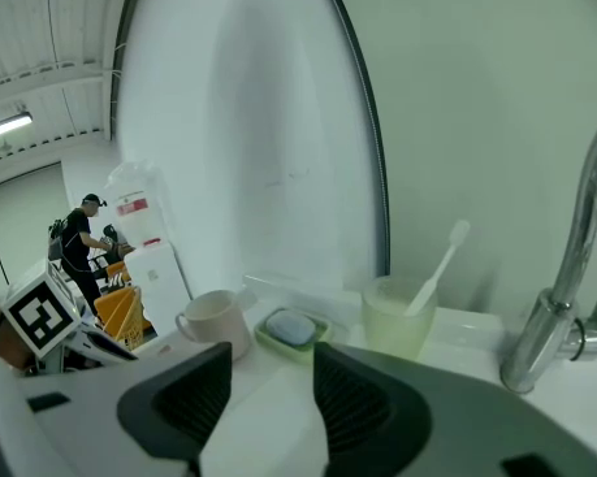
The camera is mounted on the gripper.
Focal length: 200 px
The extra depth of point (409, 213) over the green cup at (401, 316) is 171 mm.
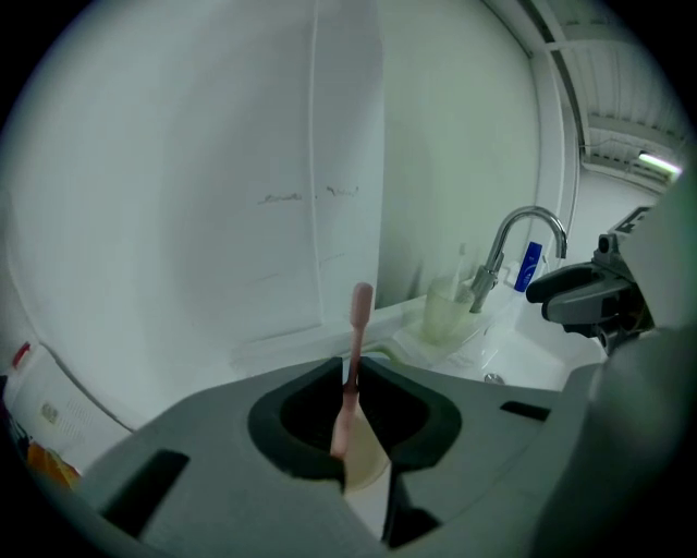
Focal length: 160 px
The extra depth of point (478, 215) over point (248, 165) is 362 mm.
